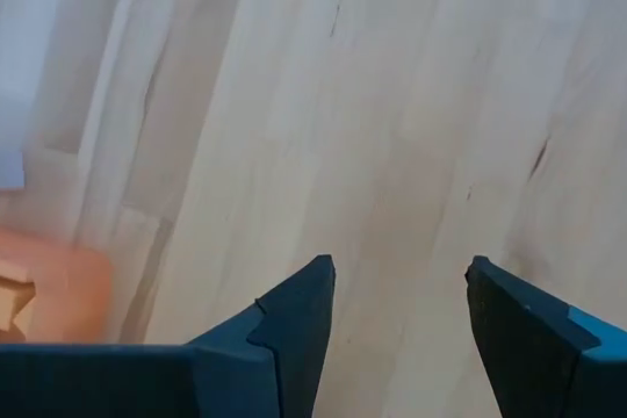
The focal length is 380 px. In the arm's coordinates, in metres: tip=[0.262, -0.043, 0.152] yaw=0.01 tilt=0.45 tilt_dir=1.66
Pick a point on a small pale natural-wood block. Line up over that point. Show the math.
Small pale natural-wood block: at (9, 295)
Going straight down, the gripper lands at: (387, 262)
Offset right in the picture ≈ -0.268 m
Offset up in the picture ≈ -0.023 m
Picture right, in the arm's axes = (cos(yaw), sin(yaw)) = (cos(0.01), sin(0.01)) = (1.000, 0.010)
Picture up, in the arm's axes = (-sin(yaw), cos(yaw)) = (-0.010, 1.000)
Move = offset right * picture right + offset up * picture up = -0.268 * (1.000, 0.010) + (-0.023) * (-0.010, 1.000) = (-0.268, -0.026) m
New position = tip + move = (0.262, -0.043) + (-0.268, -0.026) = (-0.006, -0.069) m
Distance to move = sqrt((-0.268)^2 + (-0.026)^2) = 0.269 m
Lined up before moving (within 0.02 m)? 0.269 >= 0.02, so no
